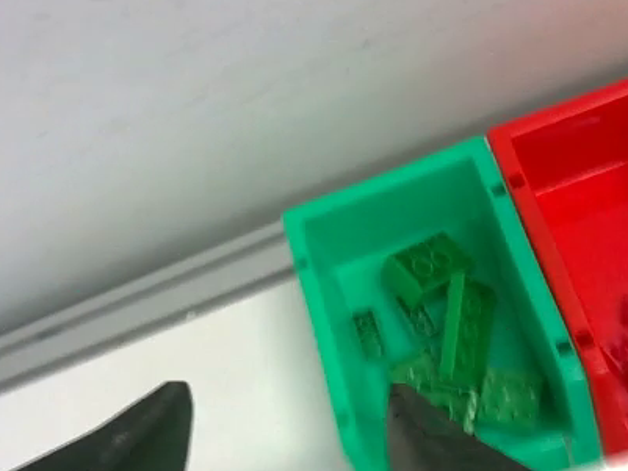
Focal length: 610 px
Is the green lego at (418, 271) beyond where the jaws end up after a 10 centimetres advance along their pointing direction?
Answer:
Yes
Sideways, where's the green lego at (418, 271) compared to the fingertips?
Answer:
Right by 2.8 inches
